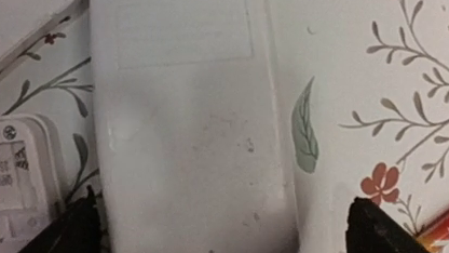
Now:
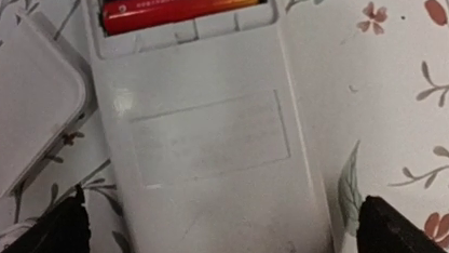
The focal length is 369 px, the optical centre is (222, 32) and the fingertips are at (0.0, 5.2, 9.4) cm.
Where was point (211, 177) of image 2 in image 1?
[180, 65]
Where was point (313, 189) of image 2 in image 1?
[273, 92]
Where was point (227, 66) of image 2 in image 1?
out of view
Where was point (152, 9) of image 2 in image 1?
out of view
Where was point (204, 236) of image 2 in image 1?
[167, 122]
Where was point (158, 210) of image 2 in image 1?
[127, 91]
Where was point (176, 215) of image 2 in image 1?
[143, 98]
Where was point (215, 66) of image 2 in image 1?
out of view
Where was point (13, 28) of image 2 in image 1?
out of view
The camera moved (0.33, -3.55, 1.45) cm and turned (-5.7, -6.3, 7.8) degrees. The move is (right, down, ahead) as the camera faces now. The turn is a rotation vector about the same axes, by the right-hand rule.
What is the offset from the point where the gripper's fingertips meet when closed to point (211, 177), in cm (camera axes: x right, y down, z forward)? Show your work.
In image 1: (180, 65)
Lens distortion: small
Without the rotation = (180, 65) rotated by (5.7, 6.3, -7.8) degrees = (223, 31)
Disparity in y = 31 − 177 = -146 px
Pixels from centre = 31 − 32 = -1 px
Depth = (focal length × move down − pixels from centre × move ahead) ÷ disparity = (369 × (-3.55) − (-1) × 1.45) ÷ (-146) = (-1309.95 − (-1.45)) ÷ (-146) = -1308.5 ÷ (-146) = 9.0 cm
Right of the camera ≈ -0.3 cm
Down from the camera ≈ 3.7 cm
Offset = (right, down, depth) − fingertips = (-0.3, 3.7, 9.0) − (0.0, 5.2, 9.4) = (-0.3, -1.5, -0.4) cm
Between the fingers? maybe
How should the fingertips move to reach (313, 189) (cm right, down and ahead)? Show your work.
In image 1: (273, 92)
Lens distortion: too large to triangulate
Depth by eye ≈ 8.9 cm
Right of the camera ≈ 2.4 cm
Down from the camera ≈ 4.1 cm
Offset = (right, down, depth) − fingertips = (2.4, 4.1, 8.9) − (0.0, 5.2, 9.4) = (2.4, -1.1, -0.5) cm
Between the fingers? maybe
